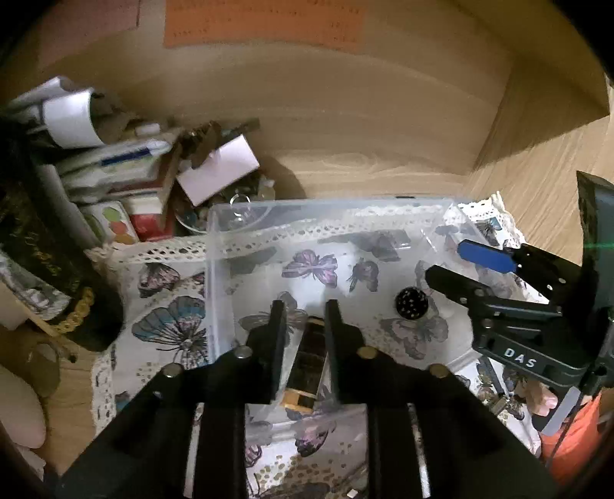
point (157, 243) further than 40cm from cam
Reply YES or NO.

NO

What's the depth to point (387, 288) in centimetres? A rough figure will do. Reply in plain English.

Measured from the camera, point (387, 288) is 23cm away.

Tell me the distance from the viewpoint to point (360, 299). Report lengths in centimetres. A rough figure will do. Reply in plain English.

The camera depth at point (360, 299) is 22cm.

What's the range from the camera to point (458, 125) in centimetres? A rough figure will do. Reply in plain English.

Point (458, 125) has a depth from the camera of 30cm.

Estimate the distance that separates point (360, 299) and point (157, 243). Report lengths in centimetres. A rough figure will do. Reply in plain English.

The real-world distance between point (360, 299) and point (157, 243) is approximately 19cm.

